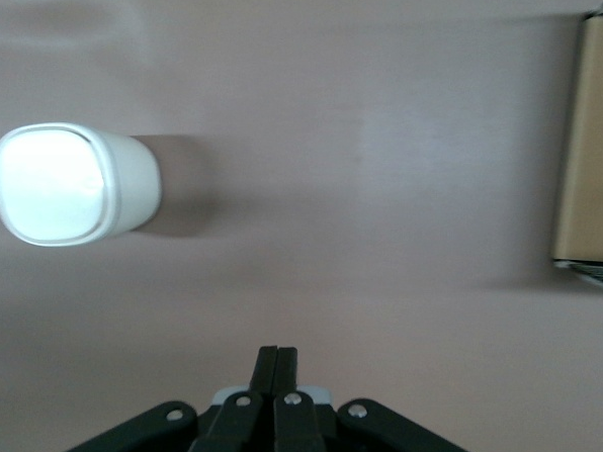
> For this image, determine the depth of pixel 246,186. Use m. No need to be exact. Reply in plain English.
In this image, the depth of pixel 246,186 is roughly 0.53 meters.
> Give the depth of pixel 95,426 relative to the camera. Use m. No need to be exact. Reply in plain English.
The distance between the lens and pixel 95,426 is 0.60 meters.
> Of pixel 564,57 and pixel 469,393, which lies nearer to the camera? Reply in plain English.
Comparing how far pixel 564,57 and pixel 469,393 are from the camera, the nearer is pixel 564,57.
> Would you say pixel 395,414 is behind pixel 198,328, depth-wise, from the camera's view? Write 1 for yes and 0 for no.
0
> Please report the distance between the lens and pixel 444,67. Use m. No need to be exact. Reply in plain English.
In this image, the depth of pixel 444,67 is roughly 0.48 meters.
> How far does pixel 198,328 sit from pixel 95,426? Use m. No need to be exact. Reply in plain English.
The vector from pixel 95,426 to pixel 198,328 has a length of 0.24 meters.
